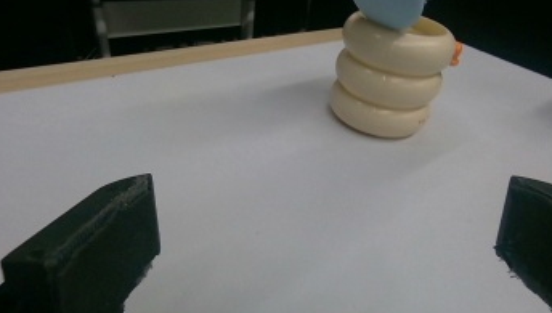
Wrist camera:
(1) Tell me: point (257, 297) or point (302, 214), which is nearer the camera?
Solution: Point (257, 297).
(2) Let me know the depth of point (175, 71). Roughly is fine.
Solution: About 40 centimeters.
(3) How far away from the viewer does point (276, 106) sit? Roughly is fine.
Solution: About 36 centimeters.
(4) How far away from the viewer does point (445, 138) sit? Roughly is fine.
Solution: About 35 centimeters.
